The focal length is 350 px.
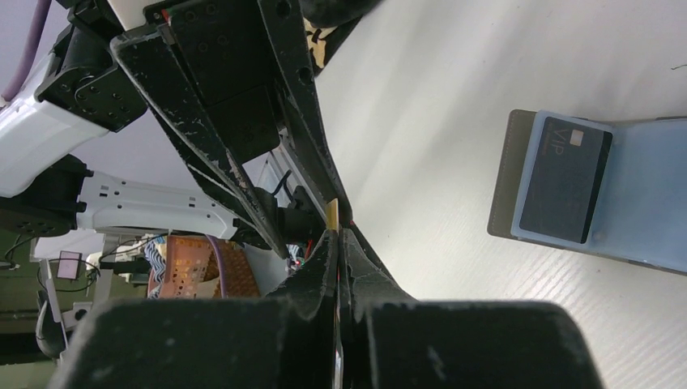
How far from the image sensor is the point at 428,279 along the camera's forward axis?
396 mm

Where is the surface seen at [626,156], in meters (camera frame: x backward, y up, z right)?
(-0.248, 0.028, 0.204)

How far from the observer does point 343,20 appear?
2.037ft

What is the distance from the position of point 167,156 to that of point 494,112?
2.230ft

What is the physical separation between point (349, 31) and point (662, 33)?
1.546ft

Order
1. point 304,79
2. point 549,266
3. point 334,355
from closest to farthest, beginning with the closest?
point 334,355 < point 304,79 < point 549,266

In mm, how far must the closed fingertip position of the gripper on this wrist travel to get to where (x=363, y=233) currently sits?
362

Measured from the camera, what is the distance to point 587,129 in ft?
0.84

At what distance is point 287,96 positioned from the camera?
7.19 inches

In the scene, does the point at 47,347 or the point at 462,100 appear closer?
the point at 462,100

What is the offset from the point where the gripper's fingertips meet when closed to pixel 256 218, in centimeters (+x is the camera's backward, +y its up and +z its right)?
(-3.7, 0.5, -4.4)

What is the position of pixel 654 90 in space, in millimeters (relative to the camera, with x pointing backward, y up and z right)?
(-250, 76, 225)

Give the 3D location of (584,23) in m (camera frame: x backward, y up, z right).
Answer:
(-0.297, 0.148, 0.208)

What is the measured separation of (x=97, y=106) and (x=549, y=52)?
383 millimetres

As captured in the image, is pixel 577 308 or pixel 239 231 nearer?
pixel 577 308

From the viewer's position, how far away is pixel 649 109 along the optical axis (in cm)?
25.1

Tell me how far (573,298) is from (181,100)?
1.004ft

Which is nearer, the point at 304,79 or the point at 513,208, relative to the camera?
the point at 304,79

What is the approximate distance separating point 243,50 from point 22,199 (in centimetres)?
36.2

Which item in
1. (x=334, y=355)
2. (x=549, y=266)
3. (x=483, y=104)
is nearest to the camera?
(x=334, y=355)

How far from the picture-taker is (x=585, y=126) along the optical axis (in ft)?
0.84

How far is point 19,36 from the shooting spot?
555 millimetres

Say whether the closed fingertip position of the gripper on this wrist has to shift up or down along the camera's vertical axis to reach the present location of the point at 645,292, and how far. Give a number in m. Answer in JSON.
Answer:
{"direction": "down", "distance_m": 0.050}

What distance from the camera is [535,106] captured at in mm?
321

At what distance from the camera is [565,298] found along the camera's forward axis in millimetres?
278

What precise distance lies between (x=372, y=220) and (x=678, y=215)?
1.071ft

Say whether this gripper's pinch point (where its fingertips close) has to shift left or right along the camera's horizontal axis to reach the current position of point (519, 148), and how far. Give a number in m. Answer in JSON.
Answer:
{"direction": "right", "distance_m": 0.139}
